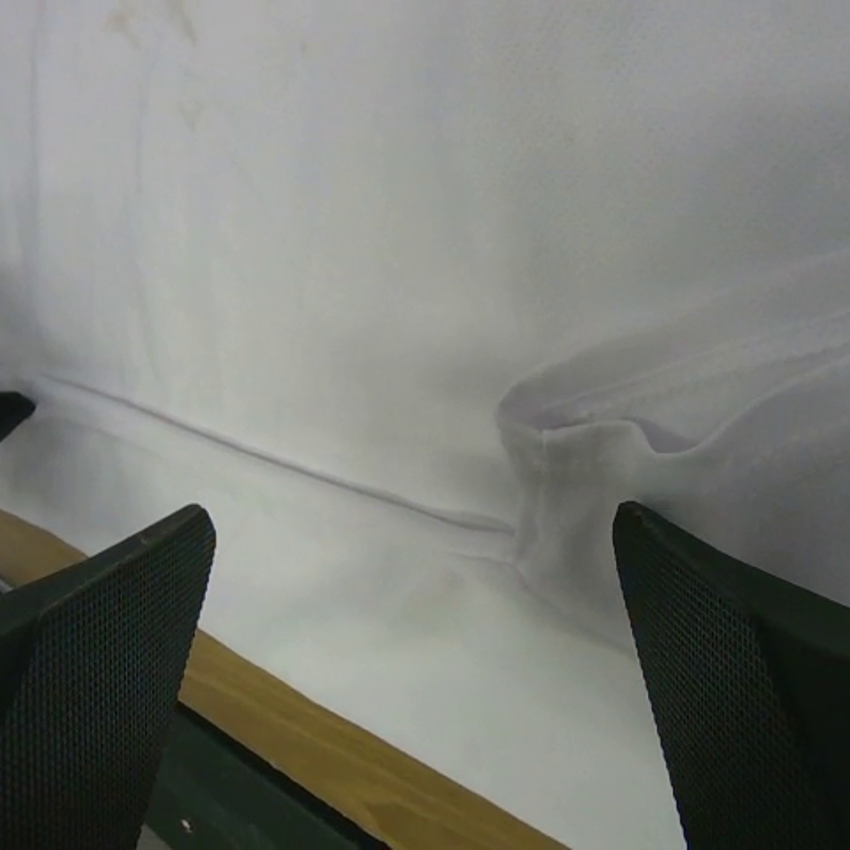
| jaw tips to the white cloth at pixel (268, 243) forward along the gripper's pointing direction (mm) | 95 |
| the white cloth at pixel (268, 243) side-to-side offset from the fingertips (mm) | left by 44 |
